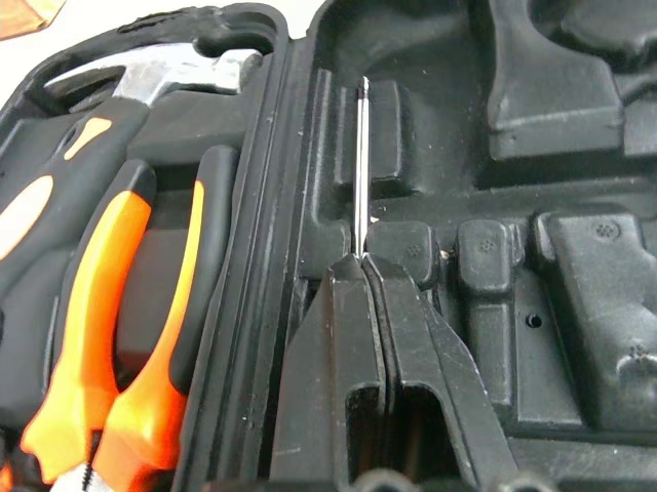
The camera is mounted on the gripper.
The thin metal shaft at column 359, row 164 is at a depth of 12 centimeters.
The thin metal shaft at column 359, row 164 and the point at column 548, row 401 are 8 centimeters apart.
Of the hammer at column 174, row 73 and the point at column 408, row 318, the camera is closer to the point at column 408, row 318.
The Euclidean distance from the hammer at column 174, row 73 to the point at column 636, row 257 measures 17 centimeters.
